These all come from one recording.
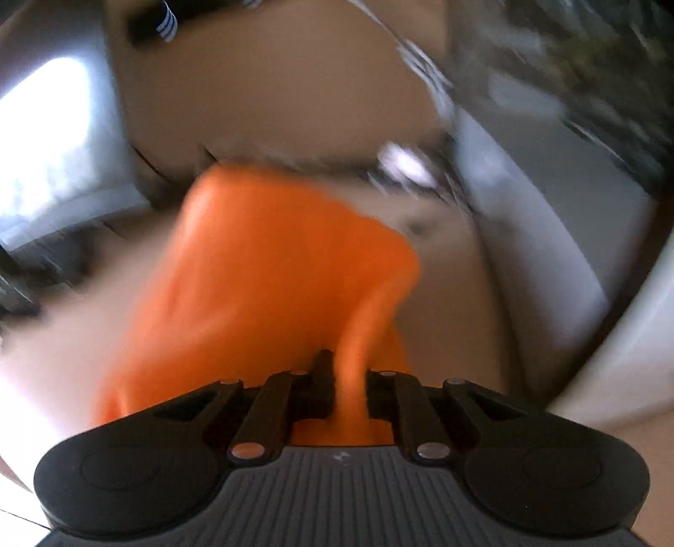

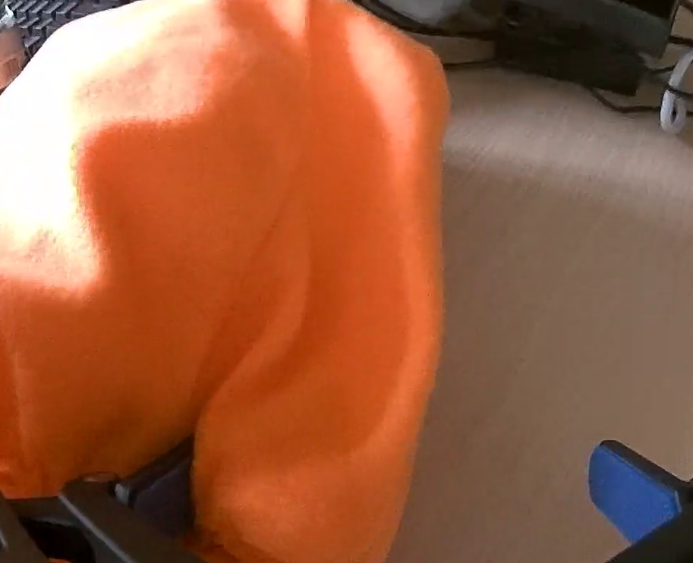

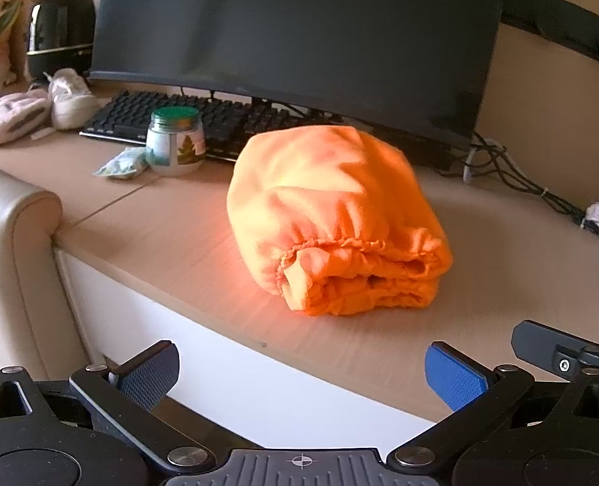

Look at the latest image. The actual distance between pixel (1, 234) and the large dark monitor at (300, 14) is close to 51.1 cm.
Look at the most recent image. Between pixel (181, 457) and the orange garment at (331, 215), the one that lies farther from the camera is the orange garment at (331, 215).
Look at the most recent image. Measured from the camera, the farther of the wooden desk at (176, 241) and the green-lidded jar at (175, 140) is the green-lidded jar.
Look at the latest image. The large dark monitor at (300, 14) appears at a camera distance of 50.9 cm.
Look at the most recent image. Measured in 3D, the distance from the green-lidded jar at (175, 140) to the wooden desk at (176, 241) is 17.5 cm.
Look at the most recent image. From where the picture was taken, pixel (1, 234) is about 38.6 cm away.
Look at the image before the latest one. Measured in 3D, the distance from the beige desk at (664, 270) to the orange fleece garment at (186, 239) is 20.6 cm.
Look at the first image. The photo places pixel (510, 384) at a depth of 17.8 cm.
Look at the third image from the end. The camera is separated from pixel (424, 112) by 37.0 cm.
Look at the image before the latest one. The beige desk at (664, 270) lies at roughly 22.6 cm from the camera.
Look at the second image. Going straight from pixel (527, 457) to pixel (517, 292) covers 7.2 cm.
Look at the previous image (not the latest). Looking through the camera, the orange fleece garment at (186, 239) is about 11.9 cm away.
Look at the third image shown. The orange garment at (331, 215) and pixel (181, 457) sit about 28.8 cm from each other.
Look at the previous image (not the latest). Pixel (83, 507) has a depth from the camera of 7.7 cm.
